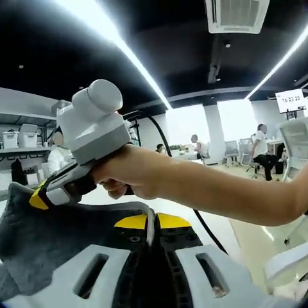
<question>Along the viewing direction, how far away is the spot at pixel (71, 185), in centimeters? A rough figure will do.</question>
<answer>Maybe 12 cm.</answer>
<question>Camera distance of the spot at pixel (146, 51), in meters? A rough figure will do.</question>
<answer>Somewhere near 2.30 m.</answer>
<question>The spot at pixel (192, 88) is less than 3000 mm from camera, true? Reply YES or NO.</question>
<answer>NO</answer>
